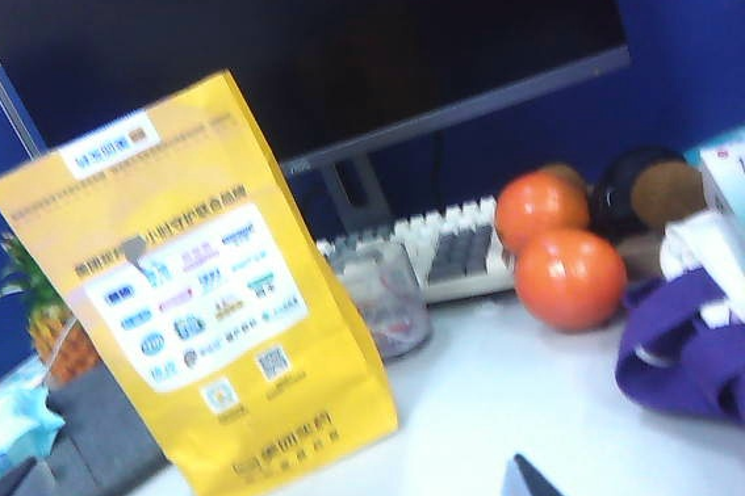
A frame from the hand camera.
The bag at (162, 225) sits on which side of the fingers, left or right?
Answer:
left
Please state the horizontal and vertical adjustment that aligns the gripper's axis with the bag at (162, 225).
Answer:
left 0.100 meters, then down 0.105 meters
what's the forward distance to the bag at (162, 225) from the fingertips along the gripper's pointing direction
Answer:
0.249 meters
